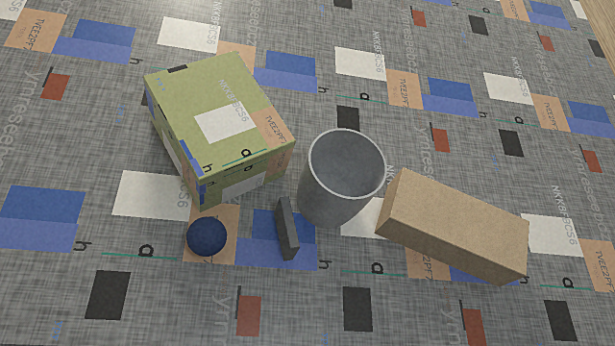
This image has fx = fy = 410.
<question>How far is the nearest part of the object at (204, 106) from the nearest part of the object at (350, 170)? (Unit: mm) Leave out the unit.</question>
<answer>18</answer>
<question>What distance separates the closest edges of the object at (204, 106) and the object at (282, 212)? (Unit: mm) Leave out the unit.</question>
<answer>39</answer>
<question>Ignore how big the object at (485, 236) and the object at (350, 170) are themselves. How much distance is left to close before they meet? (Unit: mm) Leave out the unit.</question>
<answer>28</answer>
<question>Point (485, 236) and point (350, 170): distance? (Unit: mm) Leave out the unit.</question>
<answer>177</answer>
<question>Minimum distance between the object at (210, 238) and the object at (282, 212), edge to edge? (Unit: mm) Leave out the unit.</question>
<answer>61</answer>
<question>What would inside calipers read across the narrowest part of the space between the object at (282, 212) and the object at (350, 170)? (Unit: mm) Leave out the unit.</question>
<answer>16</answer>
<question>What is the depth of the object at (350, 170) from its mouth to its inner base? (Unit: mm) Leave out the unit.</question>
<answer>92</answer>
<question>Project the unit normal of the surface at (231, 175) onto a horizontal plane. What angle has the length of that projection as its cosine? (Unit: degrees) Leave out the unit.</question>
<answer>0</answer>
